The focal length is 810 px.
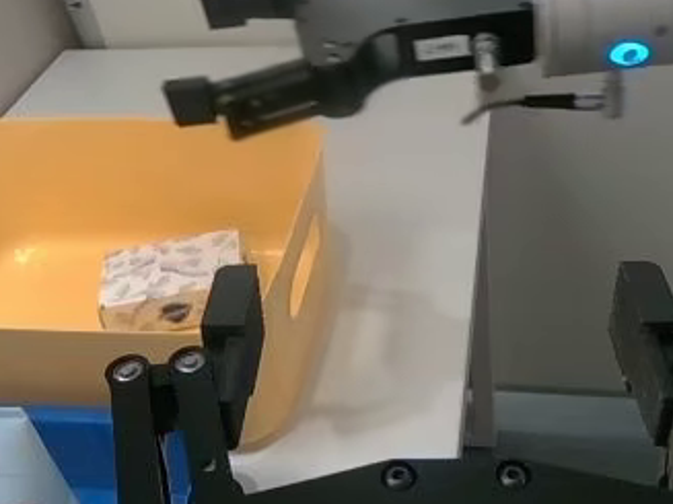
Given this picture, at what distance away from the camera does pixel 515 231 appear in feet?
3.171

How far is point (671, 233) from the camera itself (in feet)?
3.057

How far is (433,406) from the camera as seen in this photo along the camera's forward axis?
476 millimetres

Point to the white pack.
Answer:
(169, 282)

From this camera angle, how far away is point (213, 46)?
85.6cm

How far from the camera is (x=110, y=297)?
46.4 centimetres

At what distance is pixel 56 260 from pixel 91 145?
0.097m

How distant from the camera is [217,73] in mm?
809

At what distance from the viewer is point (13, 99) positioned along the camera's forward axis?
0.799 m

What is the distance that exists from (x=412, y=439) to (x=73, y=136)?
11.40 inches

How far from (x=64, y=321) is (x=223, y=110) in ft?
0.930

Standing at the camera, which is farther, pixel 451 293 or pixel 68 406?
pixel 451 293

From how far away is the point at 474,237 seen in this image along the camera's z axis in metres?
0.578

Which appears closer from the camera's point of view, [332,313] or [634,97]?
[332,313]

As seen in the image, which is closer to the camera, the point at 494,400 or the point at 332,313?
the point at 332,313

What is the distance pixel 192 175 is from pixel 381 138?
204 mm

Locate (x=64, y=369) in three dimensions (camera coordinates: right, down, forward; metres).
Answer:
(-0.135, 0.058, 0.421)

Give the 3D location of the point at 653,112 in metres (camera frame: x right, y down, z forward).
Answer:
(0.336, -0.148, 0.825)
